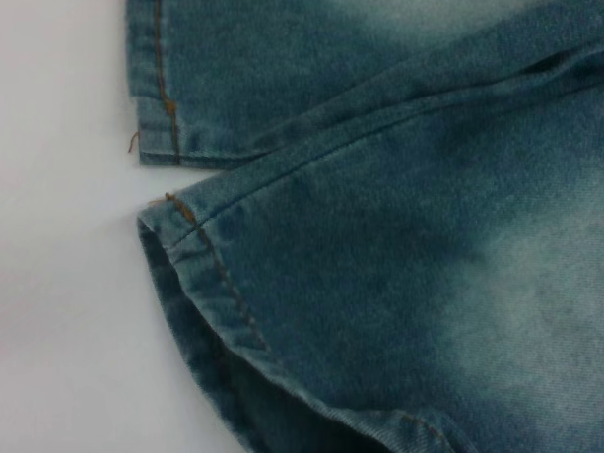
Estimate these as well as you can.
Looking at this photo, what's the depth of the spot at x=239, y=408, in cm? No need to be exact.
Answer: 20
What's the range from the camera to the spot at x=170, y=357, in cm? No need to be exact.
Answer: 21
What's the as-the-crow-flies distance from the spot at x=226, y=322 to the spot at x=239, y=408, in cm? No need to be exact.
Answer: 3
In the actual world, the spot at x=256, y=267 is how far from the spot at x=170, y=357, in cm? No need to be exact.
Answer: 4
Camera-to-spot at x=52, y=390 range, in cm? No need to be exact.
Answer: 20
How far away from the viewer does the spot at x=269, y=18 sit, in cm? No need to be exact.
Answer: 23
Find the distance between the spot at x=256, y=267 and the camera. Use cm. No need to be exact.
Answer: 21
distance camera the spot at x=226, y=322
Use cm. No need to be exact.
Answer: 20
